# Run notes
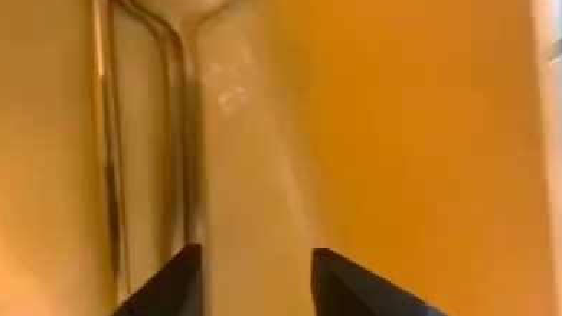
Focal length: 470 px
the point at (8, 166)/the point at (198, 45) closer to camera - the point at (8, 166)
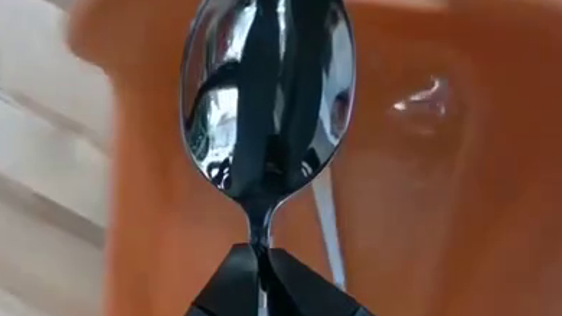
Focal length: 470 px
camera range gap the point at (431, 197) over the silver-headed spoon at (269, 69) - 10.0 centimeters
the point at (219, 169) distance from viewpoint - 10.0 centimeters
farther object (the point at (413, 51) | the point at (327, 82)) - the point at (413, 51)
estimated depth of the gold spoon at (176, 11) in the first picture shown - 12.8 centimeters
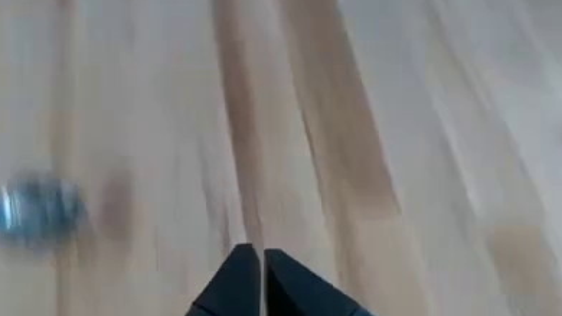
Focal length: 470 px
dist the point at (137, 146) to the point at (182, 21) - 9.7 centimeters
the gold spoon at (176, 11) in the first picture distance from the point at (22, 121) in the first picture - 5.1 centimeters
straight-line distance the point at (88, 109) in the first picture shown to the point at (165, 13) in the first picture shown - 3.4 centimeters
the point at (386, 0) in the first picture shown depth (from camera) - 12.0 centimeters
